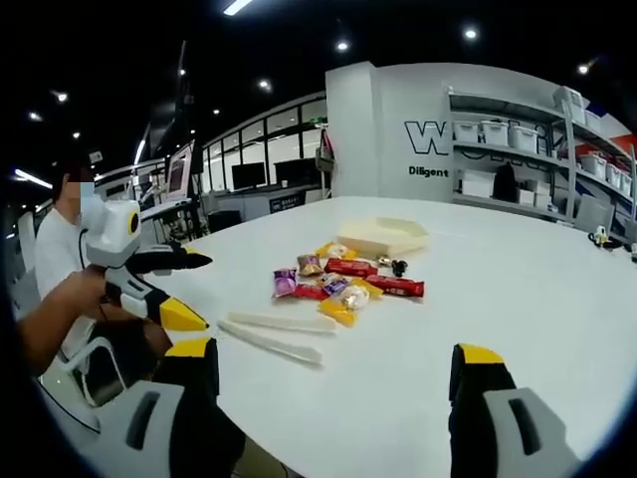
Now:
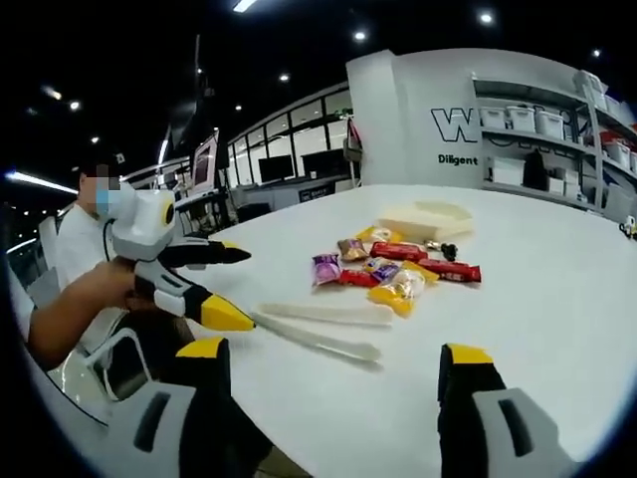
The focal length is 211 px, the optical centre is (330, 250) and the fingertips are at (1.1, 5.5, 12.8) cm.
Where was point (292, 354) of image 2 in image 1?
[250, 354]
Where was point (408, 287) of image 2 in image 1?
[352, 301]
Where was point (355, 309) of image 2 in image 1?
[307, 319]
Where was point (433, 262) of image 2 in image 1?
[380, 278]
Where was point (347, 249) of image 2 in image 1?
[305, 265]
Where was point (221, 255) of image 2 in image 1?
[184, 260]
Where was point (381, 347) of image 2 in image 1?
[324, 351]
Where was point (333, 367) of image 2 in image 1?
[284, 367]
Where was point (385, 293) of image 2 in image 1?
[333, 305]
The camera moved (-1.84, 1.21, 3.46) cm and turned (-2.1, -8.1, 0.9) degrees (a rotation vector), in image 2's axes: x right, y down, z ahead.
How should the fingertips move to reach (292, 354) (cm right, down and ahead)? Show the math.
In image 1: (250, 354)
Lens distortion: too large to triangulate
Depth: about 16.0 cm
Right of the camera: about -3.2 cm
Down from the camera: about 8.7 cm
Offset = (right, down, depth) - fingertips = (-3.2, 8.7, 16.0) - (1.1, 5.5, 12.8) = (-4.3, 3.2, 3.2) cm
Between the fingers? no
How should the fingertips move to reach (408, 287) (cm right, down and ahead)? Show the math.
In image 1: (352, 301)
Lens distortion: too large to triangulate
Depth: about 20.3 cm
Right of the camera: about 8.0 cm
Down from the camera: about 3.8 cm
Offset = (right, down, depth) - fingertips = (8.0, 3.8, 20.3) - (1.1, 5.5, 12.8) = (6.9, -1.7, 7.5) cm
Between the fingers? no
